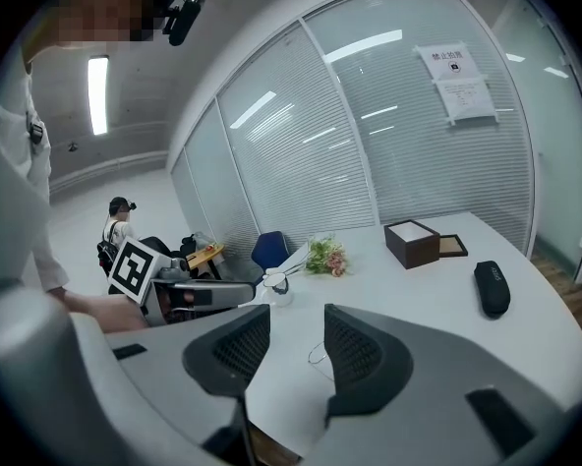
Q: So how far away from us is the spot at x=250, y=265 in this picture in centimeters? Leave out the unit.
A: 193.6
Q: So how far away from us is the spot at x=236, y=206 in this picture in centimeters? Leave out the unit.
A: 161.6
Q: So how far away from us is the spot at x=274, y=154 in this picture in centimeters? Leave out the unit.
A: 108.9
